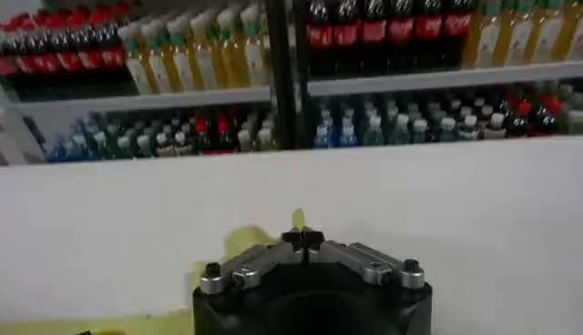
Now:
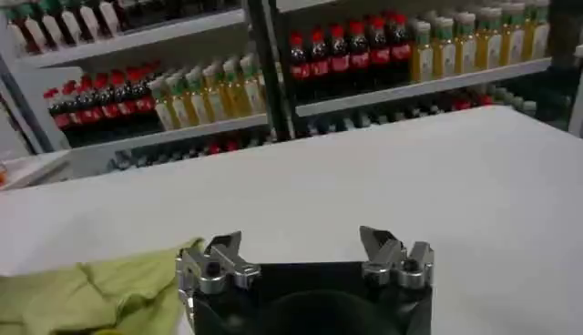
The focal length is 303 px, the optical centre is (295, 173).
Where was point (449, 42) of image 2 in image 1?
[525, 17]
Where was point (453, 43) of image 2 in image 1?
[529, 19]
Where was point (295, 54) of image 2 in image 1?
[315, 11]
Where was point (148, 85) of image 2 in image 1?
[119, 31]
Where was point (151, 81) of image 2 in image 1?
[123, 27]
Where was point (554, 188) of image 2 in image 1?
out of view
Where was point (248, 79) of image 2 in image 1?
[249, 39]
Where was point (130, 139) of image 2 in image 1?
[95, 101]
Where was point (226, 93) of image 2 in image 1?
[219, 54]
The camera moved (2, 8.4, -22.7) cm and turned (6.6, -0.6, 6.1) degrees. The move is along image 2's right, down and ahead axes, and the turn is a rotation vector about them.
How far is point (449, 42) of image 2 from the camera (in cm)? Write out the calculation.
Same point in image 1: (525, 17)
Lens distortion: small
Corrected for the turn = (525, 17) rotated by (-6.6, 0.6, -6.1) degrees = (502, 36)
Parallax in x = 502 - 449 = 53 px
Pixels from centre = 502 - 295 = 207 px
Depth = (focal length * move right - pixels from centre * move ahead) / parallax = (303 * 2 - 207 * (-22.7)) / 53 = (606 - (-4698.9)) / 53 = 5304.9 / 53 = 100.1 cm
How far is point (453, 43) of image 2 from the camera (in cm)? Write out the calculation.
Same point in image 1: (529, 19)
Lens distortion: small
Corrected for the turn = (529, 19) rotated by (-6.6, 0.6, -6.1) degrees = (506, 37)
Parallax in x = 506 - 453 = 53 px
Pixels from centre = 506 - 295 = 211 px
Depth = (focal length * move right - pixels from centre * move ahead) / parallax = (303 * 2 - 211 * (-22.7)) / 53 = (606 - (-4789.7)) / 53 = 5395.7 / 53 = 101.8 cm
